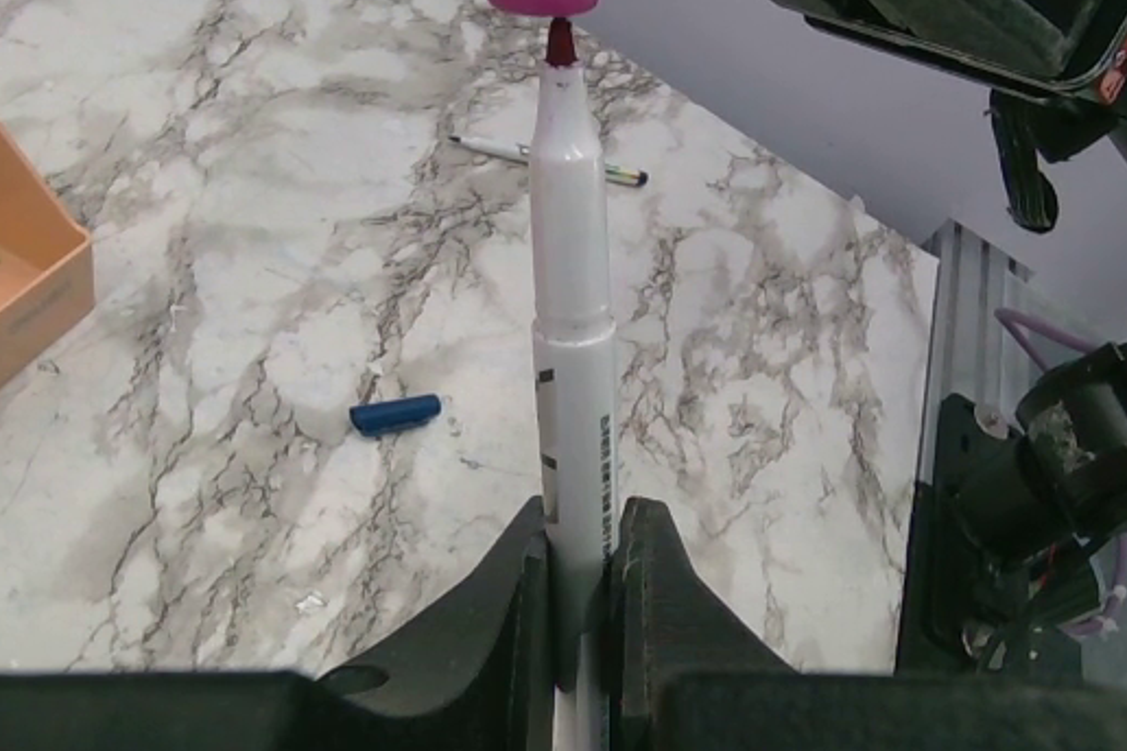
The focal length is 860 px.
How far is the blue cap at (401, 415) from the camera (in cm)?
40.5
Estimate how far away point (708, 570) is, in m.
0.44
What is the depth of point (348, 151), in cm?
48.2
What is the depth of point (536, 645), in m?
0.08
